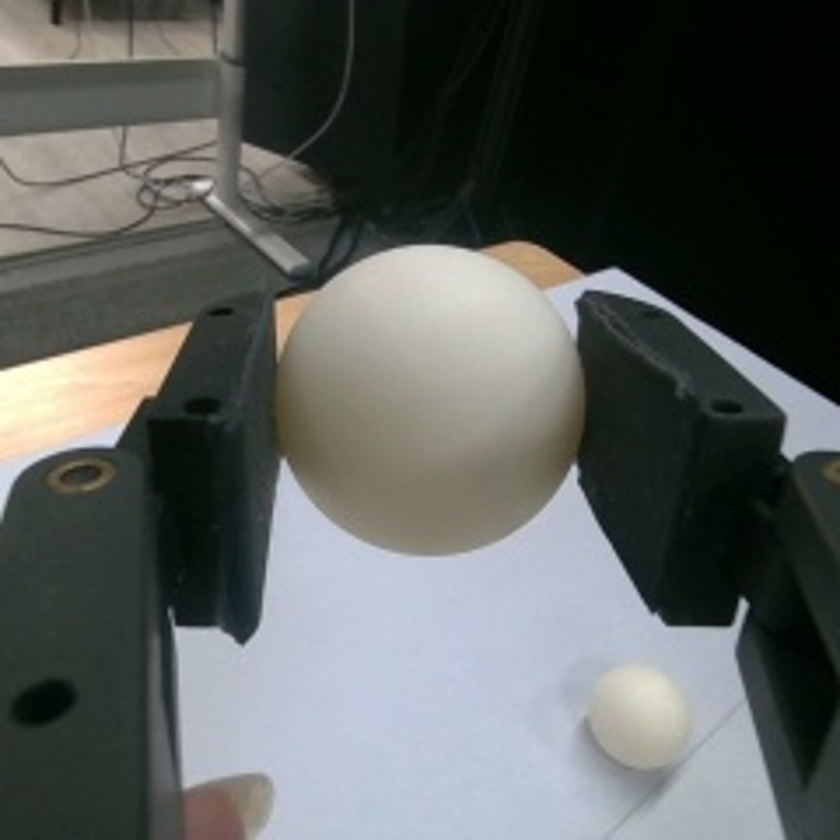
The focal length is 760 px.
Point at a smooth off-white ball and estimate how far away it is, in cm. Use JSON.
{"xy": [432, 376], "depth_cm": 10.1}
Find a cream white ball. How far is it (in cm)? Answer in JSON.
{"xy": [638, 701], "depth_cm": 29.5}
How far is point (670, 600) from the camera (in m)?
0.090
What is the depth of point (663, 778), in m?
0.311
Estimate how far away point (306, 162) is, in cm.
206.7
